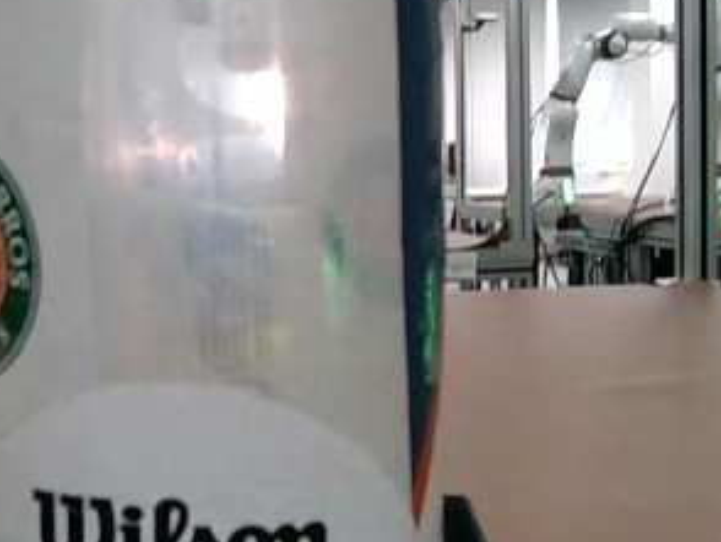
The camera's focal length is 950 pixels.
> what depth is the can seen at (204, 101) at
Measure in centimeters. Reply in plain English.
The can seen at (204, 101) has a depth from the camera of 10.5 cm.
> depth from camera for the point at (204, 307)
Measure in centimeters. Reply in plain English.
The point at (204, 307) has a depth from the camera of 10.7 cm.
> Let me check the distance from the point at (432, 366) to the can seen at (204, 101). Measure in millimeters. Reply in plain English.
The segment joining the point at (432, 366) and the can seen at (204, 101) has a length of 45 mm.
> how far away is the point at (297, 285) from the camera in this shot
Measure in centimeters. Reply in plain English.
The distance between the lens and the point at (297, 285) is 11.0 cm.
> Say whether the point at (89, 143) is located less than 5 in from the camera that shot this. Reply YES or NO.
YES
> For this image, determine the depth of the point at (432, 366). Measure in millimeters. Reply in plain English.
The point at (432, 366) is at a depth of 123 mm.
